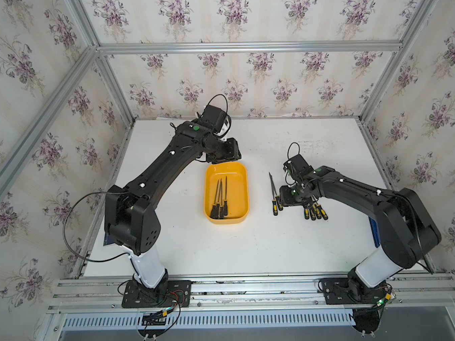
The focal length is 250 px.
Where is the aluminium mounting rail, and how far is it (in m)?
(287, 292), 0.764 m
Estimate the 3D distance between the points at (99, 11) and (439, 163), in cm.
129.9
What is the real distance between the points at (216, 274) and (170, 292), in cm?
14.5
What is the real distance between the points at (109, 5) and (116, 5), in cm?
2.3
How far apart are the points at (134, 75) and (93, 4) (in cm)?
29.5
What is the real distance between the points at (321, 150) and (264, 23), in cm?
59.1
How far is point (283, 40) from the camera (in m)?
0.980
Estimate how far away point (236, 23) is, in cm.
92.2
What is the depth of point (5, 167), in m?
0.581
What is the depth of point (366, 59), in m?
1.041
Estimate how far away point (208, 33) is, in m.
0.954
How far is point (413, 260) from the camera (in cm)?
44.5
